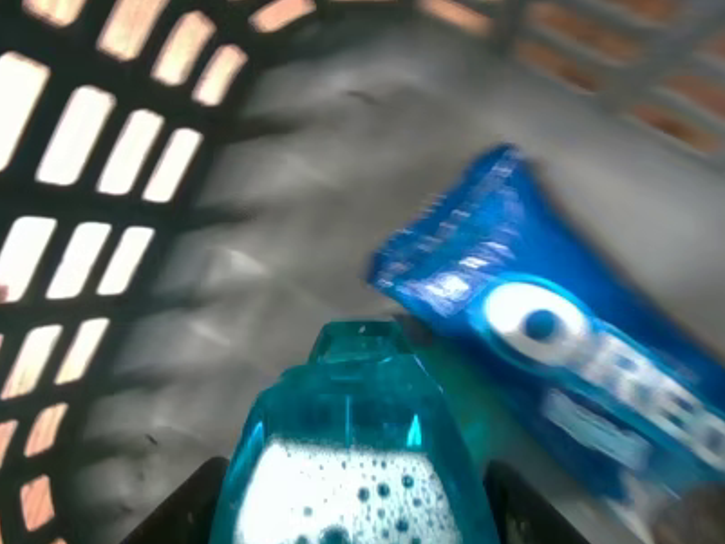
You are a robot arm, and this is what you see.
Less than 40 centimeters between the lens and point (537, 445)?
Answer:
yes
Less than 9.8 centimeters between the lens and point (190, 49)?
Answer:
no
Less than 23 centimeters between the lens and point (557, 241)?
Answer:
yes
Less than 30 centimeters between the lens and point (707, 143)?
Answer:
yes
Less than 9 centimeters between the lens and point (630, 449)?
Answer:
no
